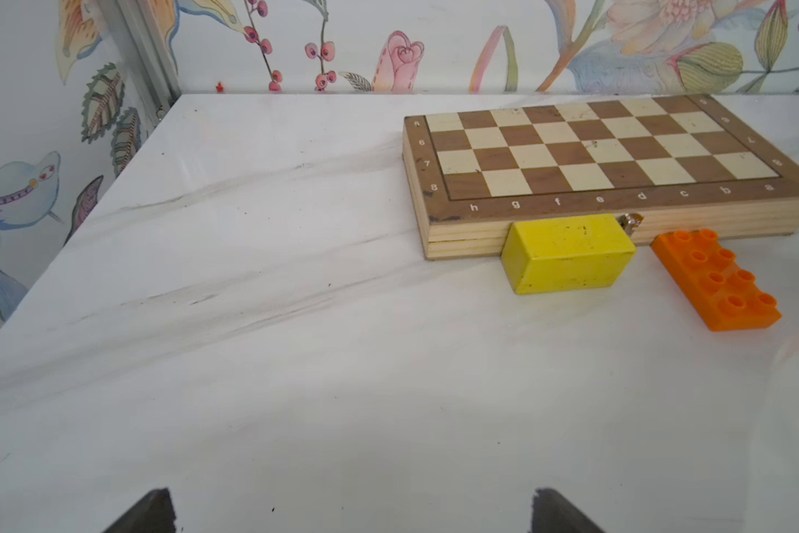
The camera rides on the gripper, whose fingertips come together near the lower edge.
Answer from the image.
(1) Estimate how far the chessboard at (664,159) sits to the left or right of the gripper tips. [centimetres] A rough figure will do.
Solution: 21 cm to the right
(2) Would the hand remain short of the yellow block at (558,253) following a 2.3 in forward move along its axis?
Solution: Yep
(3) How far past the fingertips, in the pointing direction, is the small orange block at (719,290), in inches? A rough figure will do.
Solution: 5 in
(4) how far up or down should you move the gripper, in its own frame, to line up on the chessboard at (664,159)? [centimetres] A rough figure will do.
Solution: 6 cm up
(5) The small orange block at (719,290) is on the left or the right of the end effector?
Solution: Right
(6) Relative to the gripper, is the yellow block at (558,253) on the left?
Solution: Nope
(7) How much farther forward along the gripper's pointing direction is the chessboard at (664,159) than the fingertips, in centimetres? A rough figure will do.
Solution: 20 cm
